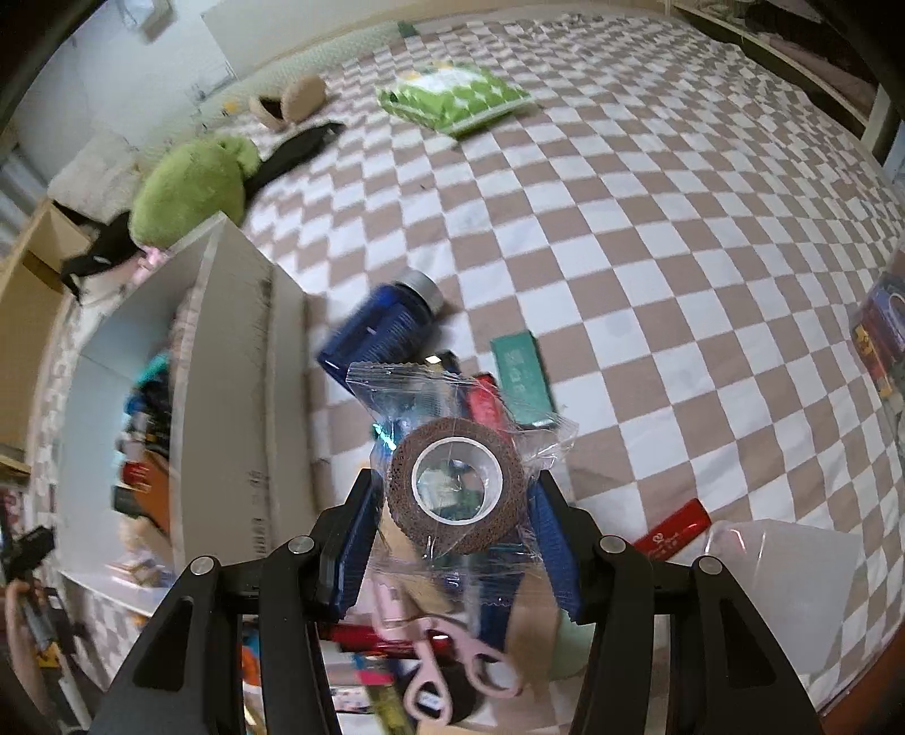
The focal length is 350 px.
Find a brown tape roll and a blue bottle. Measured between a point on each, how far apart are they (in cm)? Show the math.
Brown tape roll: pixel (463, 440), depth ≈ 11.4 cm
Blue bottle: pixel (394, 323), depth ≈ 21.6 cm
Gap in the image plane ≈ 7.2 cm
Depth gap = 21.6 − 11.4 = 10.2 cm
Total distance = √(gap in the image plane² + depth gap²) = √(7.2² + 10.2²) = 12.5 cm
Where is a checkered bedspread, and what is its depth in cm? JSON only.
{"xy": [686, 233], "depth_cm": 23.4}
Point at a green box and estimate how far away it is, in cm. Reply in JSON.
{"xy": [523, 384], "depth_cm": 21.9}
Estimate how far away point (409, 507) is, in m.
0.10
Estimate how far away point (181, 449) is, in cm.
12.7
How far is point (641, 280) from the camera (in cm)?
23.0
